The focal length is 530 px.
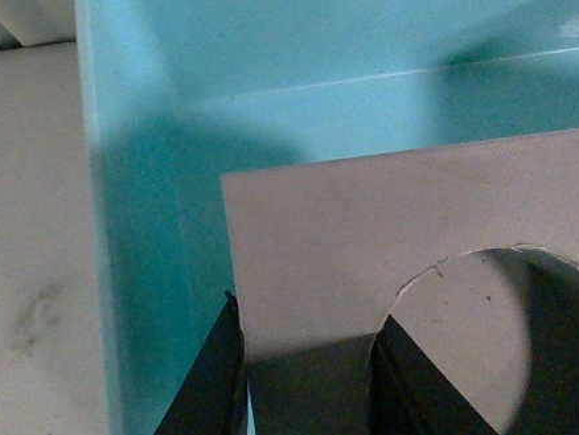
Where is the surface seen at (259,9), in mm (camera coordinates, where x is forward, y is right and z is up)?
(184, -11, 73)

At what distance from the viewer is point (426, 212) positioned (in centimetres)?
9.2

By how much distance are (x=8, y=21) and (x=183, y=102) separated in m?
0.08

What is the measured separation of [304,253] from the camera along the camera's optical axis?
88 mm

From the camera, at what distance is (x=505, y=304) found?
0.351ft

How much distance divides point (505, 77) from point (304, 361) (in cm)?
21.6

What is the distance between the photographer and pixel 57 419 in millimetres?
206

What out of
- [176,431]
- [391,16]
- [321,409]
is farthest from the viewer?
[391,16]

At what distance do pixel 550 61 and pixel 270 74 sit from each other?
0.14 m

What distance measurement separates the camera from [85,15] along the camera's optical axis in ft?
0.44

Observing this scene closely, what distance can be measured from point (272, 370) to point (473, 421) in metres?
0.03

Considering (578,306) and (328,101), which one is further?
(328,101)

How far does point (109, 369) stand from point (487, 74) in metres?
0.22

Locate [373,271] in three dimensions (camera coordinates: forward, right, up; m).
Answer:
(0.090, 0.014, -0.009)

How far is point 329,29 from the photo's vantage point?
205mm

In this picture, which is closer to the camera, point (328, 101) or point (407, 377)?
point (407, 377)

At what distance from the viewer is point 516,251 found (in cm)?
10.3

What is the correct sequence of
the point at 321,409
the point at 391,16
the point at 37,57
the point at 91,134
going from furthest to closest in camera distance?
the point at 37,57
the point at 391,16
the point at 91,134
the point at 321,409

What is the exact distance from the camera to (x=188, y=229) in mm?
222

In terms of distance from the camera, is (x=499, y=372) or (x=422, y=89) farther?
(x=422, y=89)

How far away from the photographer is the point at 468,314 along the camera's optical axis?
0.344 ft

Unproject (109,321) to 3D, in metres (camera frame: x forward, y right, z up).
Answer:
(0.118, -0.041, -0.024)
